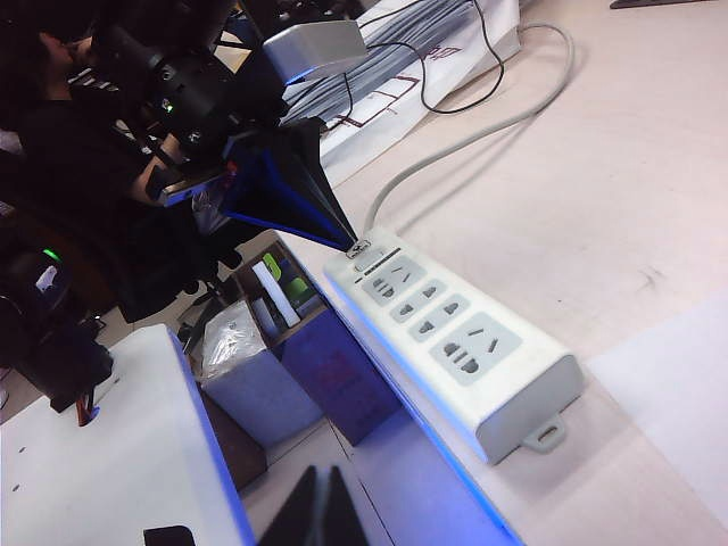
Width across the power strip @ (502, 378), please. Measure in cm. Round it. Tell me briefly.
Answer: To fit around the power strip @ (502, 378), the fingers should spread 6cm.
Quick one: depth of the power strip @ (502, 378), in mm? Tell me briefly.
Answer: The z-distance from the camera to the power strip @ (502, 378) is 218mm.
